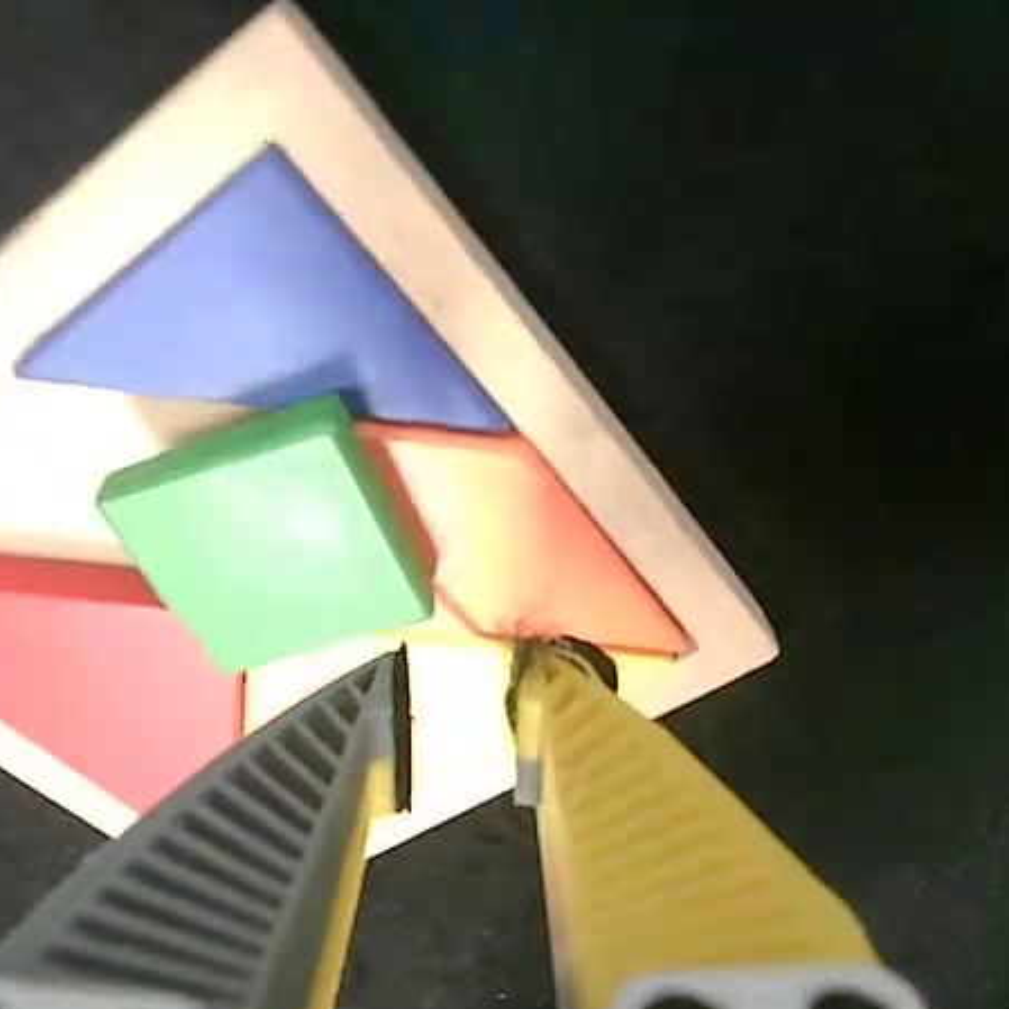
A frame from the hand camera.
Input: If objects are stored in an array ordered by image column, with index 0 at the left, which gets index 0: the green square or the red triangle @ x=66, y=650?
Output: the red triangle
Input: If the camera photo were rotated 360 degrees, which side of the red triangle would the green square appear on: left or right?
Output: right
